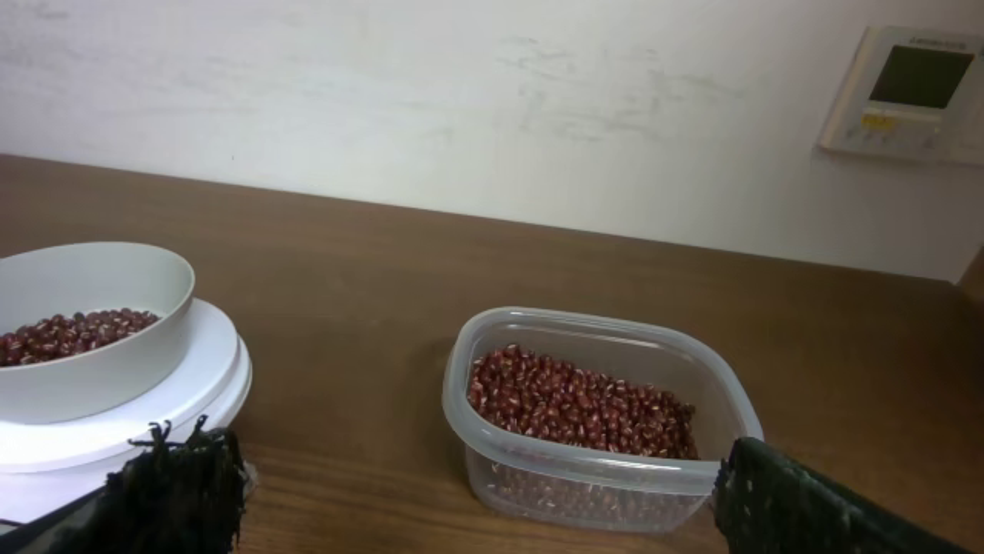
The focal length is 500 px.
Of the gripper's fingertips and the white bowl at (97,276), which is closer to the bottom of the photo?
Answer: the gripper's fingertips
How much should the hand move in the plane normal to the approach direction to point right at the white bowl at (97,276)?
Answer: 0.245 m left, 0.057 m down
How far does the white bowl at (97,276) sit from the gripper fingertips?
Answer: ~0.325 m
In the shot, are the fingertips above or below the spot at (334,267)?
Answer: below
